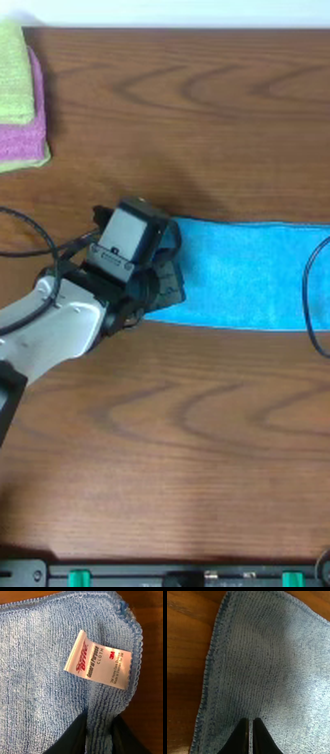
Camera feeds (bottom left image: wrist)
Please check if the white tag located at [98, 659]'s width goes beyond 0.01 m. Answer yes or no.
Yes.
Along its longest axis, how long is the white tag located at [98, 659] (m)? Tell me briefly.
The overall length of the white tag located at [98, 659] works out to 0.039 m.
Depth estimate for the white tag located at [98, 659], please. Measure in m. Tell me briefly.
The white tag located at [98, 659] sits 0.089 m from the camera.
